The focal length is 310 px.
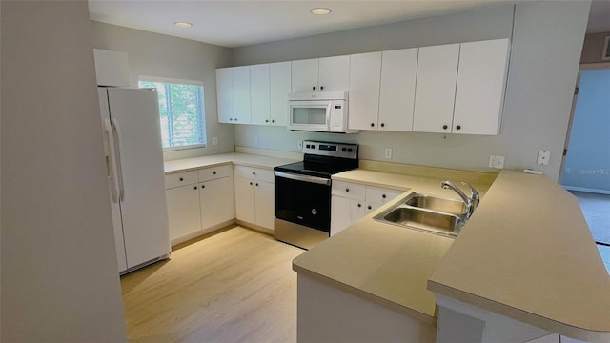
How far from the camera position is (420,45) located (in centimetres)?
291

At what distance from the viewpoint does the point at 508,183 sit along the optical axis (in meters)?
2.09

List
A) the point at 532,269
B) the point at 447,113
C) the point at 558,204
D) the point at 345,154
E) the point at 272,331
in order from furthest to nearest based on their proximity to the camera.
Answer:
the point at 345,154 > the point at 447,113 > the point at 272,331 > the point at 558,204 > the point at 532,269

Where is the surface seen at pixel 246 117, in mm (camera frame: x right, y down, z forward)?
(-757, -696, 4004)

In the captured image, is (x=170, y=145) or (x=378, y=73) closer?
(x=378, y=73)

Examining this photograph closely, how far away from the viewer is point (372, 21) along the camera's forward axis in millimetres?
2965

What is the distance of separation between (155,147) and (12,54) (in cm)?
219

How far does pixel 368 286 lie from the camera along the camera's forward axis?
1.14 meters

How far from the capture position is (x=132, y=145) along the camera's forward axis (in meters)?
2.70

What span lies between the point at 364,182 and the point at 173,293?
1895 mm

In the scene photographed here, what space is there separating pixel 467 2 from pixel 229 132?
3.26 m

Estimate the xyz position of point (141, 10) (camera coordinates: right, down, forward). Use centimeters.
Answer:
(-140, -137, 265)

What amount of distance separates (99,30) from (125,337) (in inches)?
119

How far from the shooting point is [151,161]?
2.85 m

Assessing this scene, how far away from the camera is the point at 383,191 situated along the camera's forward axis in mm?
2732

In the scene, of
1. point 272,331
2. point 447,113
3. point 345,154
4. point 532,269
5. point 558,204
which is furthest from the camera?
point 345,154

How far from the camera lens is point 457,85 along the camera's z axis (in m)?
2.50

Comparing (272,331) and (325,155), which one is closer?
(272,331)

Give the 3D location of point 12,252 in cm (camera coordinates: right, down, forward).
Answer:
(-77, 22, 82)

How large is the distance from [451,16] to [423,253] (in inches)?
90.9

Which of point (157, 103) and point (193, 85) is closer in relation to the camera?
point (157, 103)

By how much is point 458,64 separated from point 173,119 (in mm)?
3179

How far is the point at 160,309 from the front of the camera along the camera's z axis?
240 centimetres
